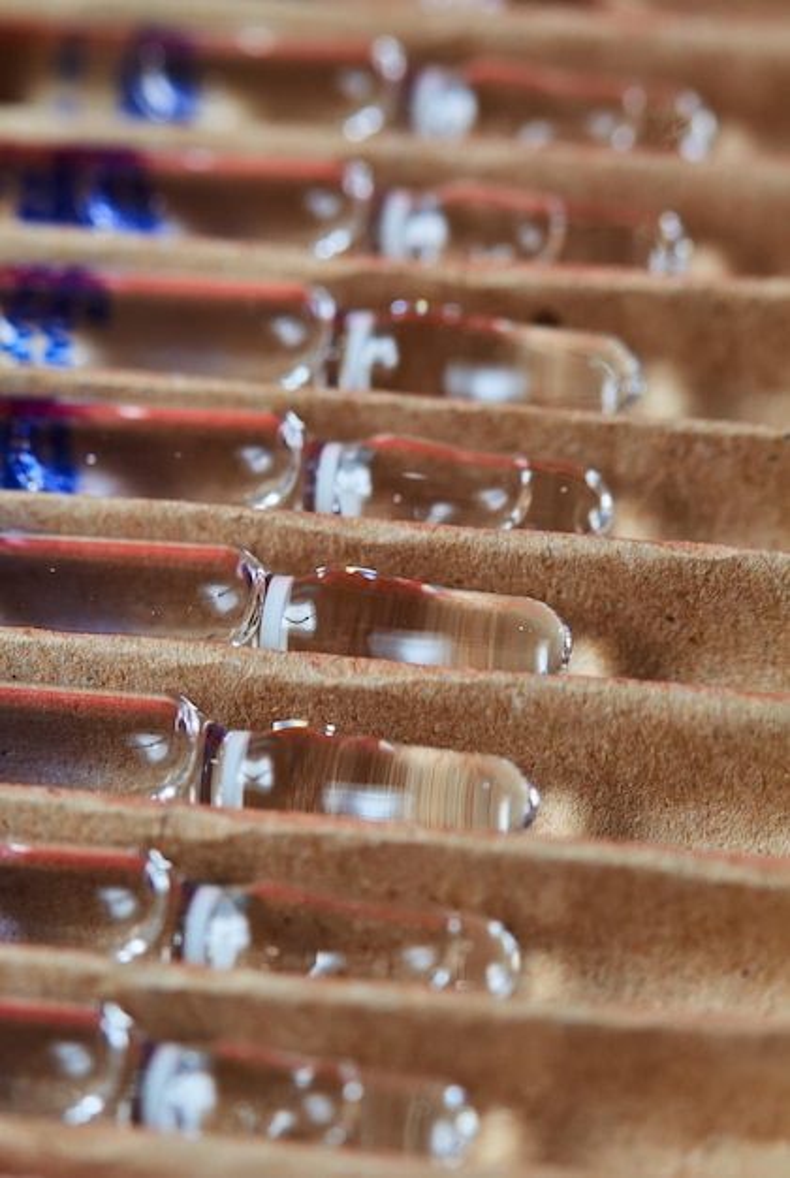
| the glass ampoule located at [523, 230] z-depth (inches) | 7 |
